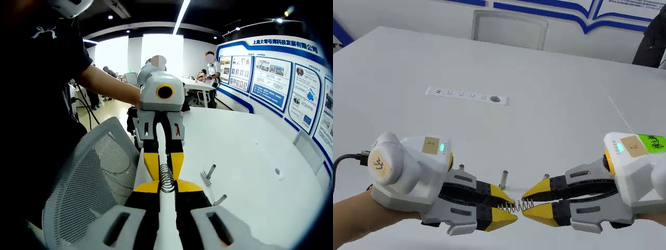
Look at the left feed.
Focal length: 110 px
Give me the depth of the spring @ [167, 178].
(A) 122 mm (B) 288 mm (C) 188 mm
A
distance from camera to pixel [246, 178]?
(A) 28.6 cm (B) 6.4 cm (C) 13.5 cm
A
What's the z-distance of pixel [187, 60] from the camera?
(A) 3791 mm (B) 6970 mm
A
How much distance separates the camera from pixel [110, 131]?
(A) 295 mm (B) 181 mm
A
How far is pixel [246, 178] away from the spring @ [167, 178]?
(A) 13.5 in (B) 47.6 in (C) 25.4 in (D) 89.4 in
A
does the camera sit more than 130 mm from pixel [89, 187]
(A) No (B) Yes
B
